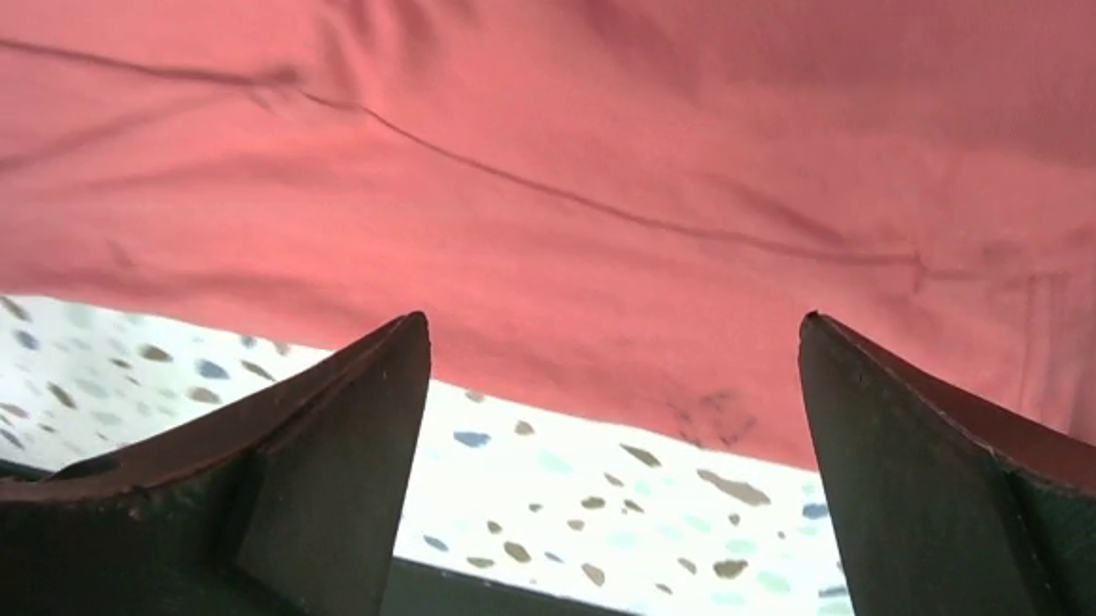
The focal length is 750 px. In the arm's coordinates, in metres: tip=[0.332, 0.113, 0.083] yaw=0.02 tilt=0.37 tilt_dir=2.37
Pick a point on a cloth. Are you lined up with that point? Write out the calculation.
Cloth: pixel (615, 72)
Spot straight below the gripper: (688, 152)
Offset right in the image ≈ -0.022 m
Offset up in the image ≈ 0.021 m
Image right, in the arm's axes = (cos(yaw), sin(yaw)) = (cos(0.02), sin(0.02)) = (1.000, 0.020)
Image up, in the arm's axes = (-sin(yaw), cos(yaw)) = (-0.020, 1.000)
Move = offset right × image right + offset up × image up = -0.022 × (1.000, 0.020) + 0.021 × (-0.020, 1.000) = (-0.022, 0.021) m
Target = tip + move = (0.332, 0.113) + (-0.022, 0.021) = (0.310, 0.134) m
Length of the move = √((-0.022)² + 0.021²) = 0.030 m
Lined up (within 0.02 m)? 0.030 ≥ 0.02, so no
